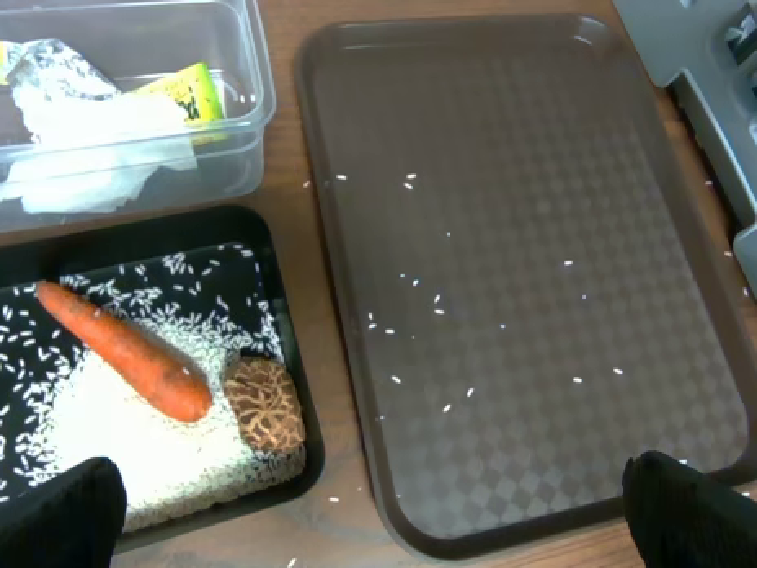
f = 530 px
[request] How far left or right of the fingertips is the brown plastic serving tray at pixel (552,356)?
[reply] 0.127 m right.
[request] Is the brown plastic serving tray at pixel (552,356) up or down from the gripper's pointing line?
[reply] Down.
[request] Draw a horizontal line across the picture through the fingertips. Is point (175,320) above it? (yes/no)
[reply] Yes.
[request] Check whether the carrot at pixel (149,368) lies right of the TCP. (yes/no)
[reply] No.
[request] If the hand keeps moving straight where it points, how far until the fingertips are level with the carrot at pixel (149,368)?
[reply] 0.188 m.
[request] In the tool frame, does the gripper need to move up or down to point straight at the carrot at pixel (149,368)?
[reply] Down.
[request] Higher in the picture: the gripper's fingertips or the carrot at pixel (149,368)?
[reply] The carrot at pixel (149,368).
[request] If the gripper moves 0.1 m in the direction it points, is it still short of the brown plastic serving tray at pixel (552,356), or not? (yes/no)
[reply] Yes.
